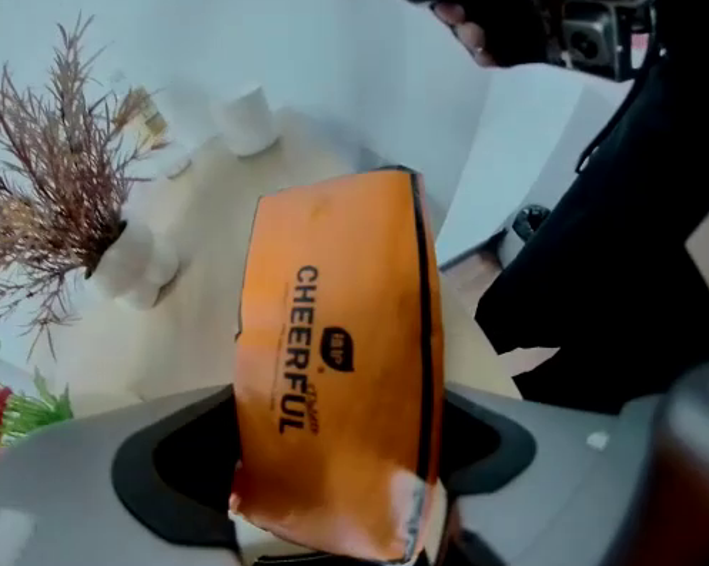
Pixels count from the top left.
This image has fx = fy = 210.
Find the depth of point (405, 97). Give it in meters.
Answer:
About 0.425 meters.
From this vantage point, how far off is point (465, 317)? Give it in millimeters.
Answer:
Roughly 167 millimeters from the viewpoint.
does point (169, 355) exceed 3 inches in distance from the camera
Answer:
yes
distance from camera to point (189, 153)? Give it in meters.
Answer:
The depth is 0.329 meters.
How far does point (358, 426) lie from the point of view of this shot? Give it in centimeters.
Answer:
It's 6.5 centimeters away.
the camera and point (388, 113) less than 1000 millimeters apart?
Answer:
yes
